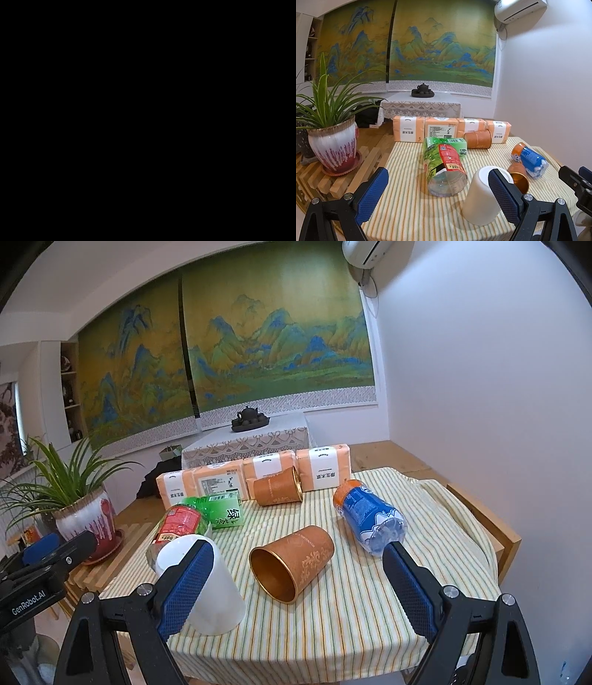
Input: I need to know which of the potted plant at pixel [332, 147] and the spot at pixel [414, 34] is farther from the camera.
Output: The spot at pixel [414, 34]
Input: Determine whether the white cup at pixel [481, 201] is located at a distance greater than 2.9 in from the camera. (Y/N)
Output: Y
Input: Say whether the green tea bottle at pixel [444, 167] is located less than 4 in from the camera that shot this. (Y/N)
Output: N
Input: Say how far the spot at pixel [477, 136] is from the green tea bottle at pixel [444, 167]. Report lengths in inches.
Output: 9.4 in
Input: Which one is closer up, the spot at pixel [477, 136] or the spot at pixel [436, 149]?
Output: The spot at pixel [436, 149]
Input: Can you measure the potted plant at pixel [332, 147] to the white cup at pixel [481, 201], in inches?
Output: 13.1 in
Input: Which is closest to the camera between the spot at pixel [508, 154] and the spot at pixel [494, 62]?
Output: The spot at pixel [508, 154]
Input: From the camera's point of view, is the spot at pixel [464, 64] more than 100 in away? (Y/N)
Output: N
